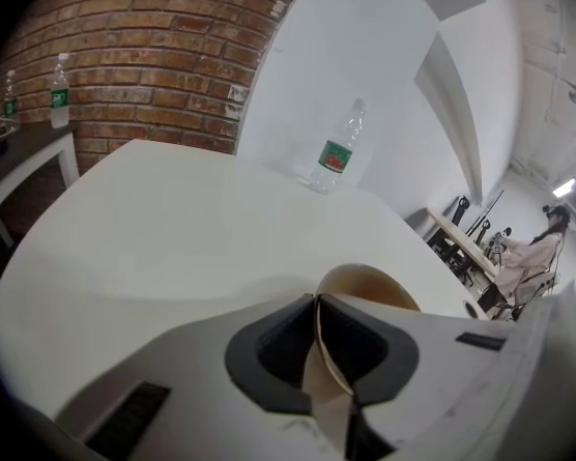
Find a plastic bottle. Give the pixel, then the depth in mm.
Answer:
(335,153), 298 mm

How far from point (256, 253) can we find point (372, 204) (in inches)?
16.19

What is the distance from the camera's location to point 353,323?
7.3 centimetres

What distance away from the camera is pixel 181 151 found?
28.0cm

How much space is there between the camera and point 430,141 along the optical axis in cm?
67.3

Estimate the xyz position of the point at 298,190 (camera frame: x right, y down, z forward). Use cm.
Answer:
(2.3, -9.0, 33.7)

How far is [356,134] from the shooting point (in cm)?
27.6

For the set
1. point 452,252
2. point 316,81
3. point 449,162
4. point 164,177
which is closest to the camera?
point 164,177

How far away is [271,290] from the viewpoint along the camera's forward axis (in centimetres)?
15.3

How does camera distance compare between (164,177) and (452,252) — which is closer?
(164,177)

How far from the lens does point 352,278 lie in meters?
0.143

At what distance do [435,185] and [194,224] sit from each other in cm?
173.3

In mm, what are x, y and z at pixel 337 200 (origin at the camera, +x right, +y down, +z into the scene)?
(122, -75, 370)

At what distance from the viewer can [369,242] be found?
275 mm

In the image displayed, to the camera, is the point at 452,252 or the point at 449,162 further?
the point at 452,252

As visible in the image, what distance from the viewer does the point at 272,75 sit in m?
0.244

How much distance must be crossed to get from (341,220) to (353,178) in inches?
10.63

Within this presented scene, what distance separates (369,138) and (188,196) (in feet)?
1.633
